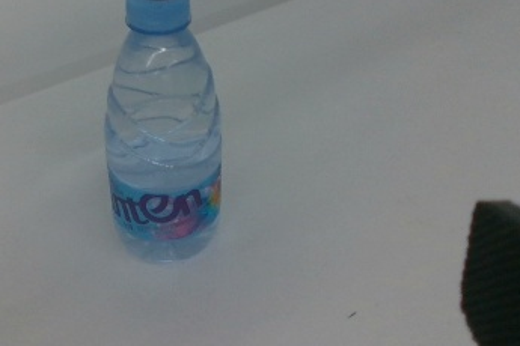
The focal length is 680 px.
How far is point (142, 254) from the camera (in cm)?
39.9
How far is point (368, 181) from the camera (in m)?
0.445
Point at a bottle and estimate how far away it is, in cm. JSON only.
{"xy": [163, 137], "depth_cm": 35.1}
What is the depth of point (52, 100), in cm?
53.7
